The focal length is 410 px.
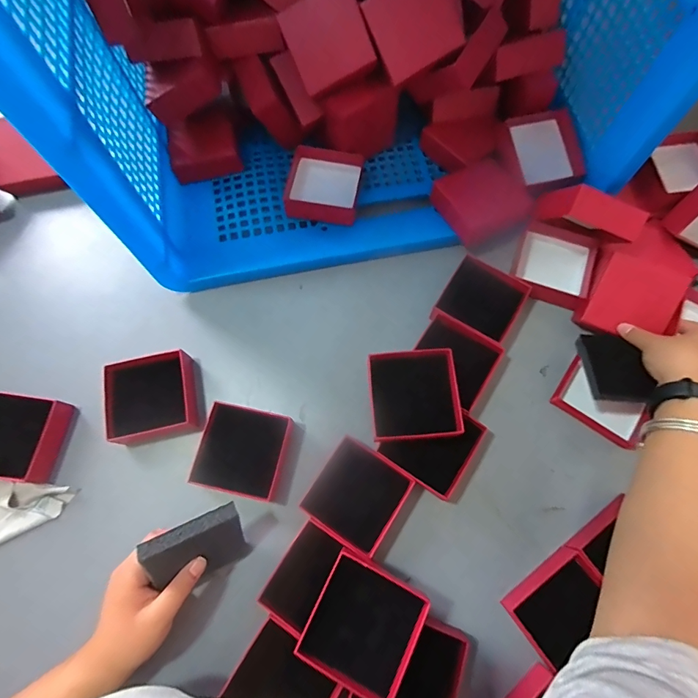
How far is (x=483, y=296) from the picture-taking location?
506mm

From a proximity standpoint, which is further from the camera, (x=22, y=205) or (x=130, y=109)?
(x=22, y=205)

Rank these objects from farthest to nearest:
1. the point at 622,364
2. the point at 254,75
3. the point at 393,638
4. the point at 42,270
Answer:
the point at 42,270 > the point at 254,75 > the point at 622,364 > the point at 393,638

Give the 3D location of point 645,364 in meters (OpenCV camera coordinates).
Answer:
(0.293, 0.016, 0.405)

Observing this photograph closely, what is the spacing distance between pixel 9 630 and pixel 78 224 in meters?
0.48

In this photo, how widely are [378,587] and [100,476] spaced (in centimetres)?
32.6

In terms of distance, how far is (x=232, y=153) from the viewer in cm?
54.1

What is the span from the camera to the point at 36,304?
549 mm

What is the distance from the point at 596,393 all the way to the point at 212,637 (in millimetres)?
446

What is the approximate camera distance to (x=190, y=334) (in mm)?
539

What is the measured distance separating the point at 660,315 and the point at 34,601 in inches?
28.80

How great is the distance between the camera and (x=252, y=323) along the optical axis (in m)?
0.55

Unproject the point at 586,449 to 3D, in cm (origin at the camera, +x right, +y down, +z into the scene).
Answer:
(25.9, 10.9, 44.6)

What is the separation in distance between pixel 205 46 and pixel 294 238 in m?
0.23

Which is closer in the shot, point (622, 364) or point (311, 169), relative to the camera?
point (622, 364)

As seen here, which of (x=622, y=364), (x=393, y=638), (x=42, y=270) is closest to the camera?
(x=393, y=638)

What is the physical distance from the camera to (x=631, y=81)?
423 millimetres

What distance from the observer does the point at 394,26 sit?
0.45 metres

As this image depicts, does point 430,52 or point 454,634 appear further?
point 430,52

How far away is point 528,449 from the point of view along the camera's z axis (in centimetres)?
45.1

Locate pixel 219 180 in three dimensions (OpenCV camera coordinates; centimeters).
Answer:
(-17.4, -22.6, 55.1)

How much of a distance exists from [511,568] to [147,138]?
0.63 m

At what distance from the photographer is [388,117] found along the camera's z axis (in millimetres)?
525
